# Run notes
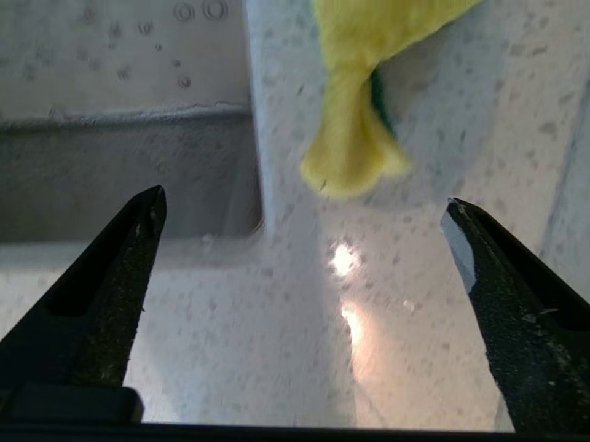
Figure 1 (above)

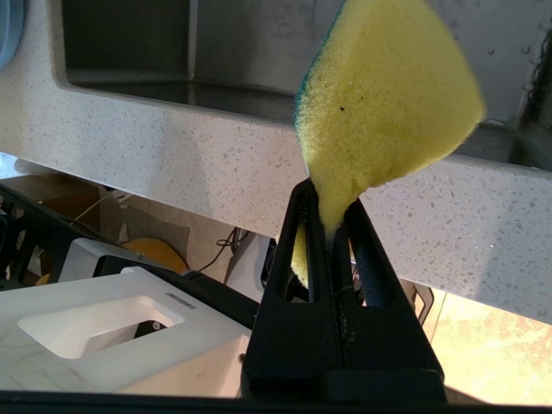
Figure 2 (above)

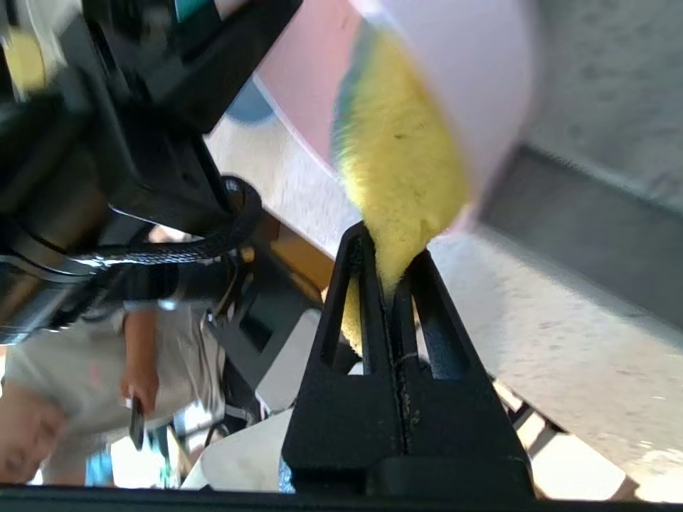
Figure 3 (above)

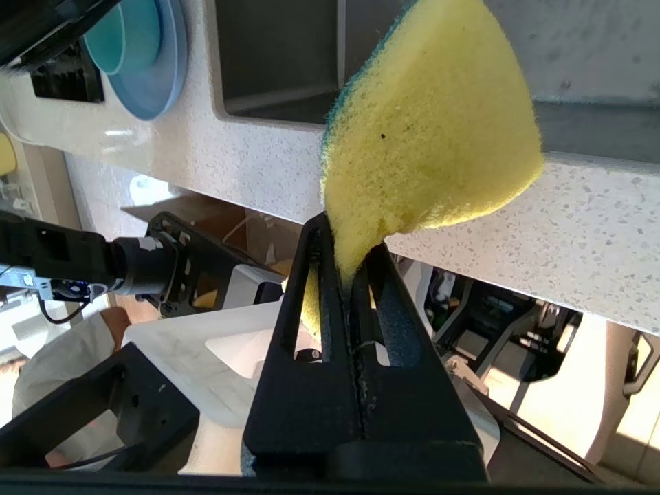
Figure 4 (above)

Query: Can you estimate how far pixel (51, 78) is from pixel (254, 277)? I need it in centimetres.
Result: Just about 58.8 centimetres.
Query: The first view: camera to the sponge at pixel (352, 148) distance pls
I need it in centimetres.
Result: That's 11.3 centimetres.
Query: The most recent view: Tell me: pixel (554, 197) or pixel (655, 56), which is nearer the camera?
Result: It looks like pixel (554, 197) is nearer.
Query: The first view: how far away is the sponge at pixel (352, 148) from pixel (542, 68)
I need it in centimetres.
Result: I'd say 7.2 centimetres.
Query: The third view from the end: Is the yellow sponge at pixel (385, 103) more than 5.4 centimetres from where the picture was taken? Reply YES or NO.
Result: YES
